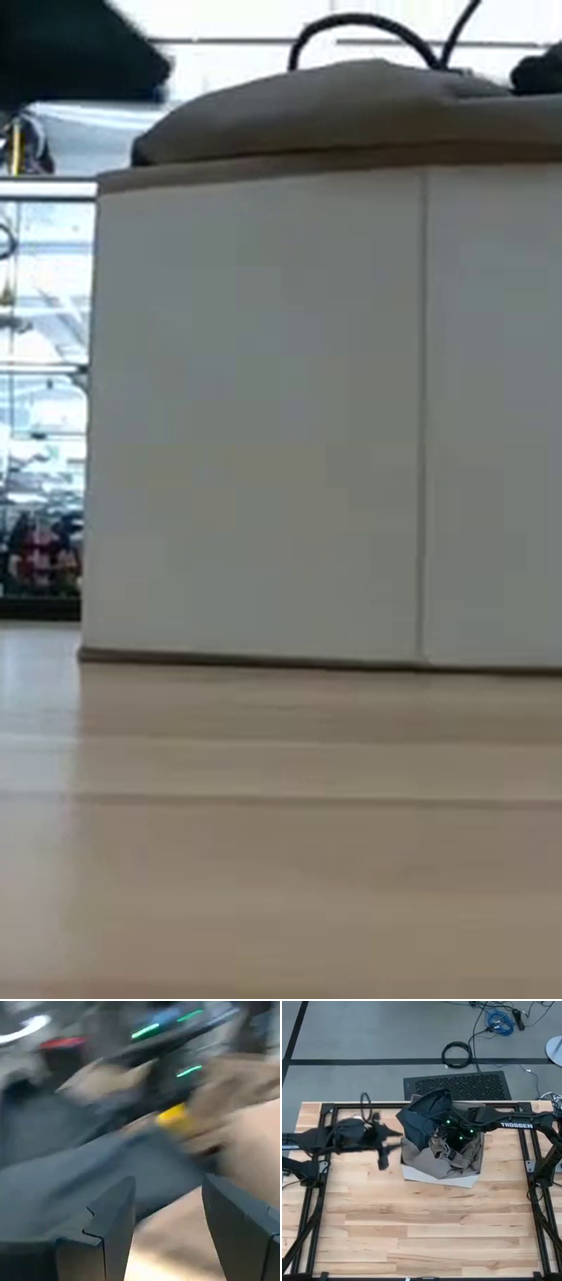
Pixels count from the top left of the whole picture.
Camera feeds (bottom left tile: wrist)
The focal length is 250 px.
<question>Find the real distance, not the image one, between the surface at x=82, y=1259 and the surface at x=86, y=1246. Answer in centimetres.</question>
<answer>0.3 cm.</answer>
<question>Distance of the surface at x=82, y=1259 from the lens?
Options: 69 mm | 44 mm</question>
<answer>44 mm</answer>
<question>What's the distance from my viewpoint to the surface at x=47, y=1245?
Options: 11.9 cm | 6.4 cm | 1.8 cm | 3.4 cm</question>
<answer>3.4 cm</answer>
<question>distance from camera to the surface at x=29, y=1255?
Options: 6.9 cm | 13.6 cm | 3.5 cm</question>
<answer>3.5 cm</answer>
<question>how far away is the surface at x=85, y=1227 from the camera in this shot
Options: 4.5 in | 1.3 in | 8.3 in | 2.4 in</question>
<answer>2.4 in</answer>
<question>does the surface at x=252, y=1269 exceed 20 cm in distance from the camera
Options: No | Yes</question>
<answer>No</answer>
